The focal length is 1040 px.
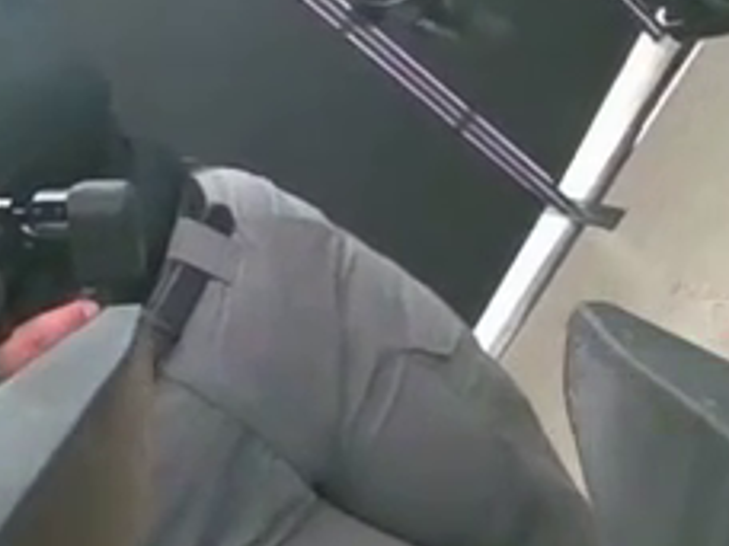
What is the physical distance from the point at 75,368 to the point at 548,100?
2.983 metres

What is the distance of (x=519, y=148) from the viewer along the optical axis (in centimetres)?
292.6

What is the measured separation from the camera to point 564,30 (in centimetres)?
297.9

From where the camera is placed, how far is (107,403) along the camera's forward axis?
82 mm

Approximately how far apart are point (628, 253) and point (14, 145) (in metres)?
2.161

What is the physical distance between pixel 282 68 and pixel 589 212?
3.170 ft

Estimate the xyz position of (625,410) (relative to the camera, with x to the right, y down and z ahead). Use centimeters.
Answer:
(2.3, 1.2, 9.5)

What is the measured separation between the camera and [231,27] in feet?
8.138

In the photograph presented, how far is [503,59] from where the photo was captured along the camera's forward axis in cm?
289.3

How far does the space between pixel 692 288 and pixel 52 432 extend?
2.444 metres

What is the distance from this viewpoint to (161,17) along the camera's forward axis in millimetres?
2400

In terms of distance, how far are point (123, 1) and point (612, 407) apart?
2.423m

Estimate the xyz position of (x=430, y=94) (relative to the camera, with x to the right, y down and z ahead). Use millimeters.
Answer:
(168, -475, 2749)

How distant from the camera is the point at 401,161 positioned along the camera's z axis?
2.743m

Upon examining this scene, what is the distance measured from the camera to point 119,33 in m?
2.362

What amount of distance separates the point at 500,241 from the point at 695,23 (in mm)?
2066

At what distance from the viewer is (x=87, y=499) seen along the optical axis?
0.258 feet

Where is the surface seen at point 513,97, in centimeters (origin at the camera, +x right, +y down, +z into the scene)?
(40.7, -49.2, 291.6)
